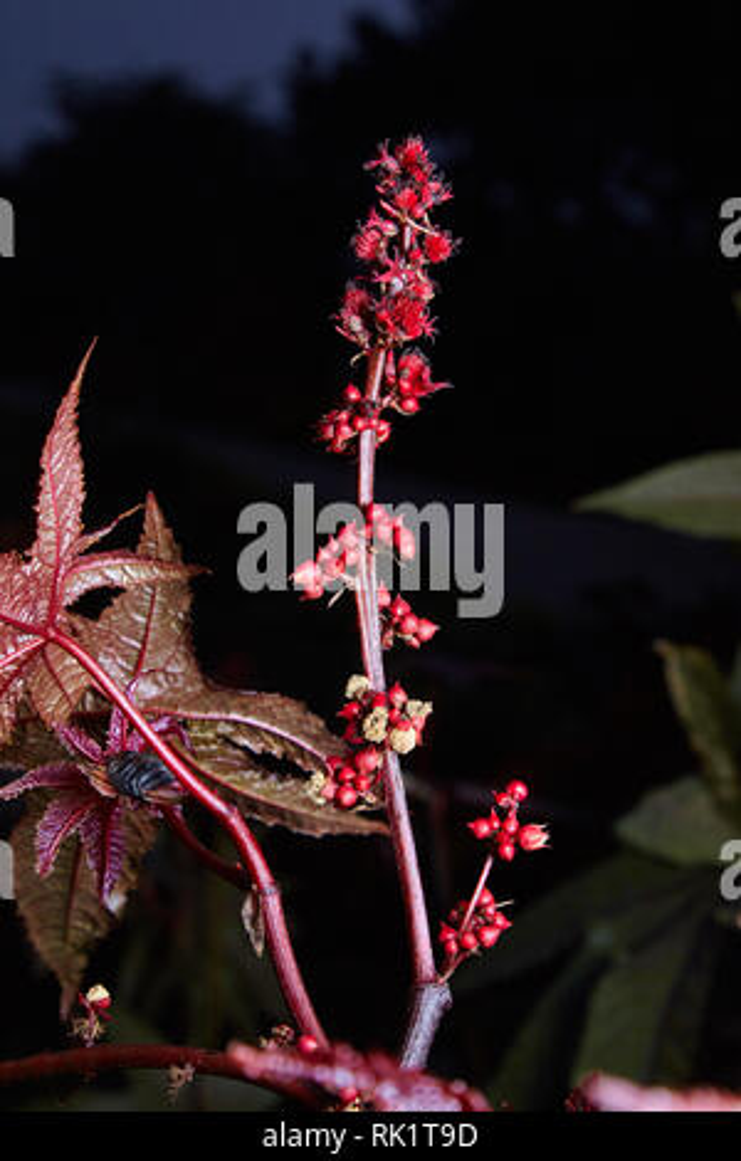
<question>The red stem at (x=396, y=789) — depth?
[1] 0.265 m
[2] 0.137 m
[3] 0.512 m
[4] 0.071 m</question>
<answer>[3]</answer>
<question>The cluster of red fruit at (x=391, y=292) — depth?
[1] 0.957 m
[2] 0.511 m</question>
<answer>[2]</answer>
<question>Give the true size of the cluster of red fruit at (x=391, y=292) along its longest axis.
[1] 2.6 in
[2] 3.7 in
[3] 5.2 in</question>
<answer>[2]</answer>
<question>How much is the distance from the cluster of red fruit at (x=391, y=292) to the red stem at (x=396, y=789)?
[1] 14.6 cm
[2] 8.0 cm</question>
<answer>[1]</answer>
